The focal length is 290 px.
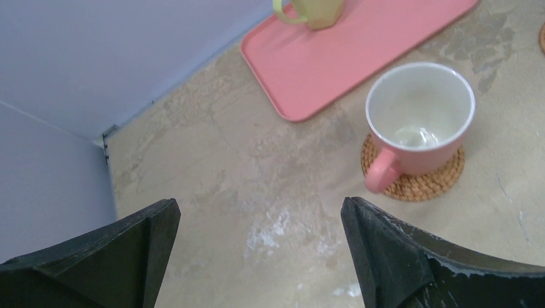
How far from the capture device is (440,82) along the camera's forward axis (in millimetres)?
244

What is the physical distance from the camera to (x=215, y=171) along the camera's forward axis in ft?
1.41

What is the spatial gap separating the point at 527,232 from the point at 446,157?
0.10 meters

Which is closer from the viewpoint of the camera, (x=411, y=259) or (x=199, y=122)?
(x=411, y=259)

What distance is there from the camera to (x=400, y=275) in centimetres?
8.5

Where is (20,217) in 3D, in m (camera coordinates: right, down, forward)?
(-0.334, 0.085, 0.380)

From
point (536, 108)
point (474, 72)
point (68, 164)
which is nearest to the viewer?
point (536, 108)

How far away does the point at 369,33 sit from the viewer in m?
0.41

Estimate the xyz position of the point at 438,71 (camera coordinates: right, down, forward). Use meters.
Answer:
(0.140, -0.070, 0.238)

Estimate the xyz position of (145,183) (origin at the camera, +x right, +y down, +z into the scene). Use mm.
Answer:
(-212, 50, 479)

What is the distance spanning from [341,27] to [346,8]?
0.126 ft

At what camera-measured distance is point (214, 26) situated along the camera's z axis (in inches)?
20.79

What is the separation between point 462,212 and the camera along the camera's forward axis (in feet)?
0.93

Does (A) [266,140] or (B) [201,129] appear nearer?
(A) [266,140]

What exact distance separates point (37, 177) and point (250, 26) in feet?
1.43

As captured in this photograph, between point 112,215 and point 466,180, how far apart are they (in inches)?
21.18

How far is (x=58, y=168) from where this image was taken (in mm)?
482

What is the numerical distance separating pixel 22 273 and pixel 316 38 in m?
0.46

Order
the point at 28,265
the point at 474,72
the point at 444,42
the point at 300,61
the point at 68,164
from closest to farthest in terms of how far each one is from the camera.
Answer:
the point at 28,265 < the point at 474,72 < the point at 444,42 < the point at 300,61 < the point at 68,164

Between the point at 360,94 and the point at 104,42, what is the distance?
41.6 cm

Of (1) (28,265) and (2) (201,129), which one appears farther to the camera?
(2) (201,129)

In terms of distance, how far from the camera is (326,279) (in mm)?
310

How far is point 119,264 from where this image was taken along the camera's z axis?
0.09m
